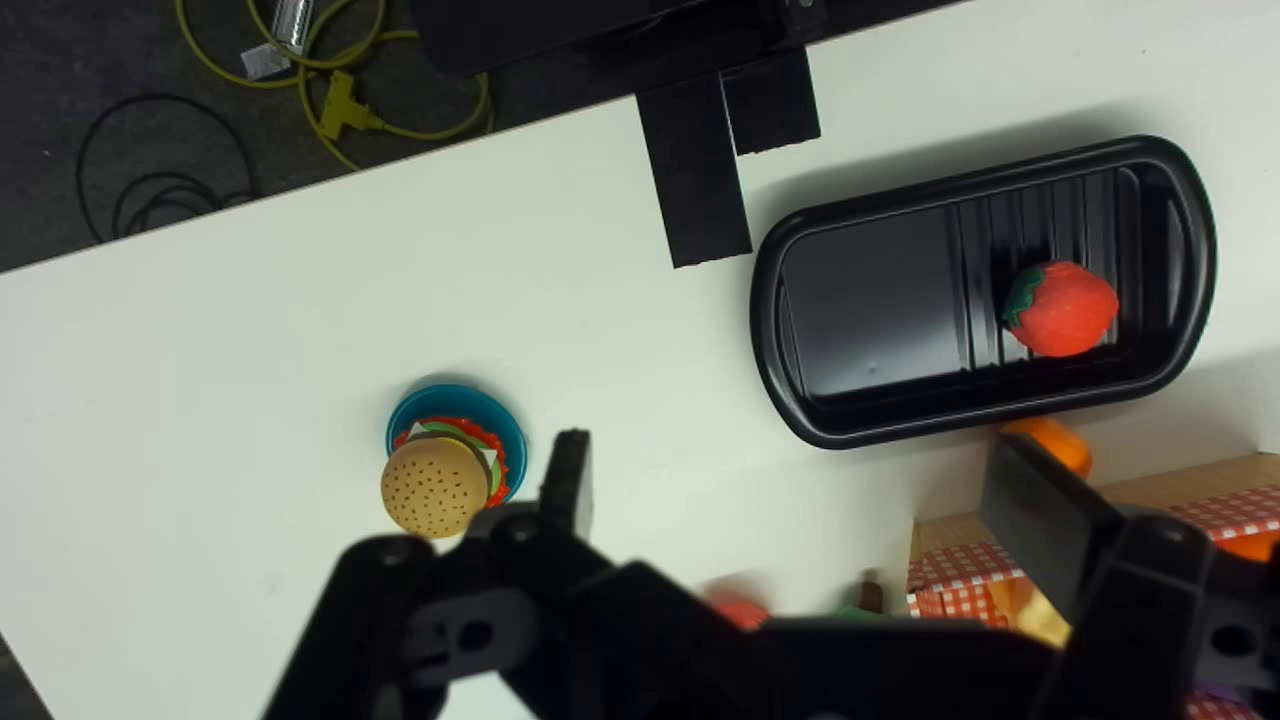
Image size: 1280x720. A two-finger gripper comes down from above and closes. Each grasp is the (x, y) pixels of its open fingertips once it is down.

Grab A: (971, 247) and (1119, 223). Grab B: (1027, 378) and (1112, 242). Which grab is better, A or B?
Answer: B

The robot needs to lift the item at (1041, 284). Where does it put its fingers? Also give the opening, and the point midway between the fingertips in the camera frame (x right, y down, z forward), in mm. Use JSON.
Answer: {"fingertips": [[1004, 352], [1090, 250]], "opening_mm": 73, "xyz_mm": [237, -34, 431]}

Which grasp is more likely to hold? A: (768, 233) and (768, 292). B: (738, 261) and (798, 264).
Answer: B

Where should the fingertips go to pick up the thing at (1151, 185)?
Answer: [[951, 151], [958, 223]]

